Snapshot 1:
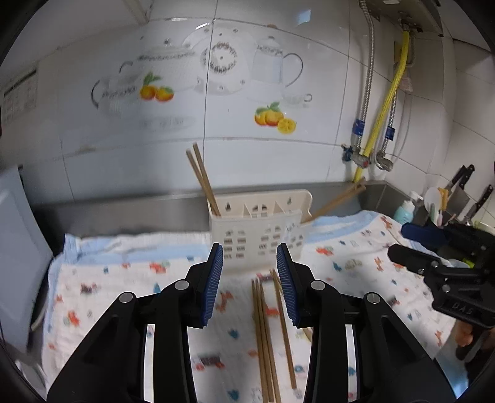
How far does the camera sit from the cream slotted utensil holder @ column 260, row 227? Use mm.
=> 299 millimetres.
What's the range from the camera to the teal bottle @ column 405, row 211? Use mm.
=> 459 millimetres.
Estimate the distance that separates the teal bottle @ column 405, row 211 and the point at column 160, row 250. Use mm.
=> 702 millimetres.
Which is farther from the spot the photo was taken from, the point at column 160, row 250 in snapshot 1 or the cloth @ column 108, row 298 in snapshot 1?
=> The point at column 160, row 250 in snapshot 1.
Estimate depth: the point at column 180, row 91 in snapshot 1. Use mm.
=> 290 millimetres.
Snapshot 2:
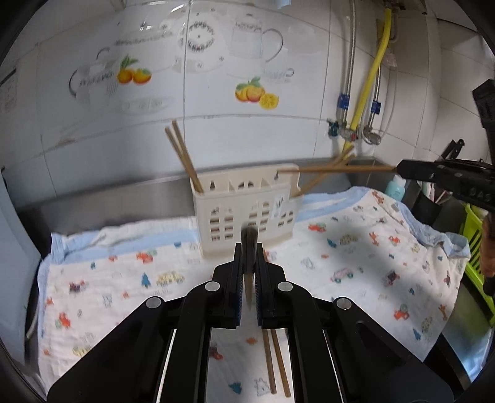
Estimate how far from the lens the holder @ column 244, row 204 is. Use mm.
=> 284 millimetres.
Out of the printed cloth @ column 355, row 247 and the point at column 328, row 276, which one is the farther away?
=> The printed cloth @ column 355, row 247.
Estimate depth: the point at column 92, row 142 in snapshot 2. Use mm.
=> 258 millimetres.
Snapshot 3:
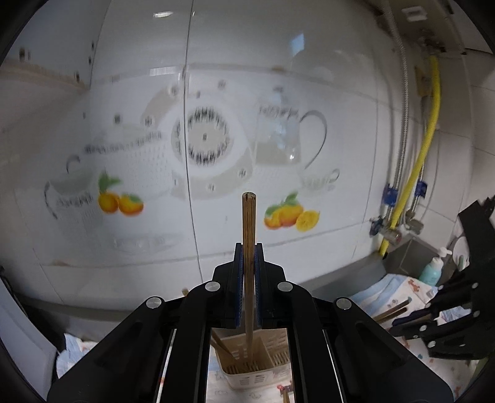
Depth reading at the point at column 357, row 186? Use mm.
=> 311 millimetres.
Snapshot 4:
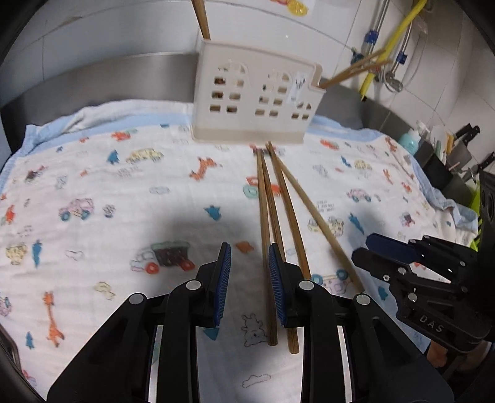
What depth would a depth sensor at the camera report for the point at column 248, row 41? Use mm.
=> 269 millimetres.
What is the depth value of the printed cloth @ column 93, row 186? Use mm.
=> 162 millimetres.
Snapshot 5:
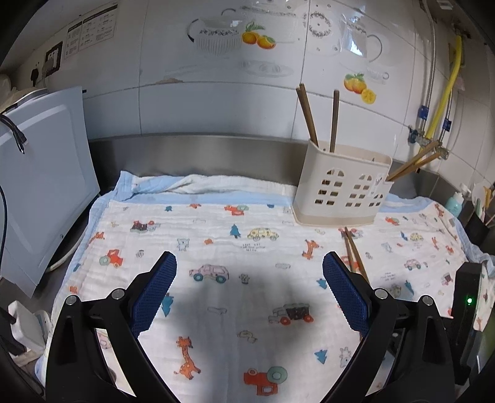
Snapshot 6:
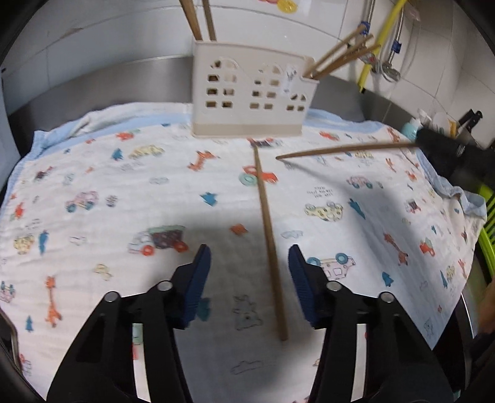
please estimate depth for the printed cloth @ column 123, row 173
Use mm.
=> 193 millimetres.
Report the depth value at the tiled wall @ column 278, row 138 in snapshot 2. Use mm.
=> 426 millimetres.
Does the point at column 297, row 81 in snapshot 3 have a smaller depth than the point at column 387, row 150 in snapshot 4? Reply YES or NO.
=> YES.
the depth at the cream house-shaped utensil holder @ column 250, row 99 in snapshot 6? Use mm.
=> 239 millimetres.
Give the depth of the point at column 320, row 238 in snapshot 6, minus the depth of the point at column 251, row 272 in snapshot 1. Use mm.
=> -181 millimetres.
